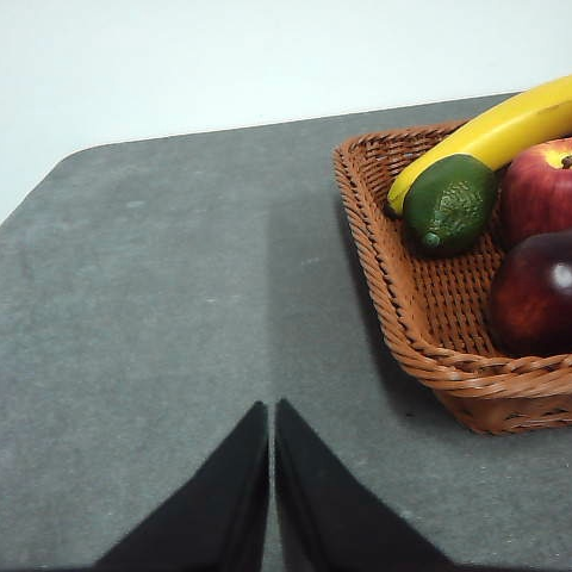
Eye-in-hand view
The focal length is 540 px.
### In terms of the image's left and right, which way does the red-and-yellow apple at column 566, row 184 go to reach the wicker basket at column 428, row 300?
left

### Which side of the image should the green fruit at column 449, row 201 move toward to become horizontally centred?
left

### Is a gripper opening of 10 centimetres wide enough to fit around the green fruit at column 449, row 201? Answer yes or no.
yes

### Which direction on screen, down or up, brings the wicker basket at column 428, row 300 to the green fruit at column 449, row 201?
up

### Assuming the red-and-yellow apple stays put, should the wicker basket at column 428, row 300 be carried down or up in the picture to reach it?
up

